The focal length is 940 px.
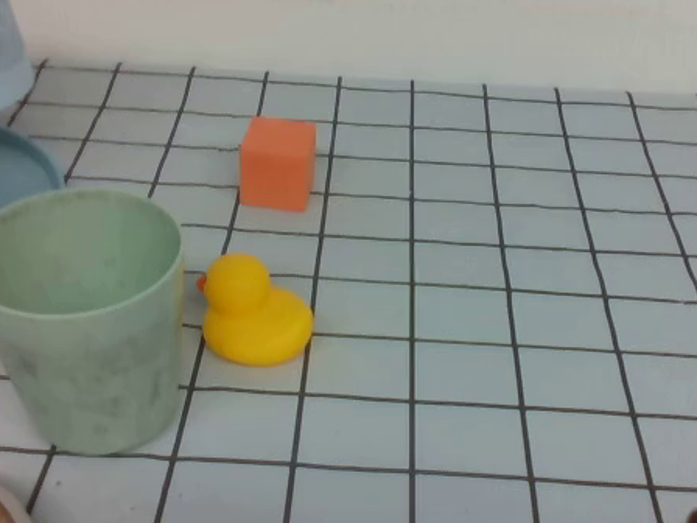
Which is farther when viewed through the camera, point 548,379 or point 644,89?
point 644,89

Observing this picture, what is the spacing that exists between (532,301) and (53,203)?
228mm

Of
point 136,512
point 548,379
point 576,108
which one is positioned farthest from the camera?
point 576,108

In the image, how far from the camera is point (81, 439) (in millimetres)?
369

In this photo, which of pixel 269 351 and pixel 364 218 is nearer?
pixel 269 351

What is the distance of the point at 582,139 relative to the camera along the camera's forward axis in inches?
23.00

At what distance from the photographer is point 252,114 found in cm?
58.9

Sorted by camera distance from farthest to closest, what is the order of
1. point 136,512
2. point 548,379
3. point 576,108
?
point 576,108
point 548,379
point 136,512

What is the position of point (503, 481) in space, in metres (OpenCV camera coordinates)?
(0.062, 0.088, 0.372)

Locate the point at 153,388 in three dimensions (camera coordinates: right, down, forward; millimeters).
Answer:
(-75, 49, 362)

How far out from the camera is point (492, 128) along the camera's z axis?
58.9 centimetres

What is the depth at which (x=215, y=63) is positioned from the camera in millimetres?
632

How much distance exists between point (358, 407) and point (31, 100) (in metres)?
0.315

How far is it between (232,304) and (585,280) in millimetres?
184

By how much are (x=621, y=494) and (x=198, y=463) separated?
16.9cm

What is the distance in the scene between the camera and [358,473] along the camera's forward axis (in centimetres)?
37.1

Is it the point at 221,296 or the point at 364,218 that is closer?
the point at 221,296

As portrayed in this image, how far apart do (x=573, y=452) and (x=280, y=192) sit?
0.212m

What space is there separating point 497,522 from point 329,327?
12.7cm

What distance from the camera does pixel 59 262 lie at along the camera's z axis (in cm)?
38.2

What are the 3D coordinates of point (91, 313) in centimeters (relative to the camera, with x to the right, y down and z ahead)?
(-8.6, 1.8, 31.8)

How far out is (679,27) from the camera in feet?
2.001

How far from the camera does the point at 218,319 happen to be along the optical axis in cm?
41.4
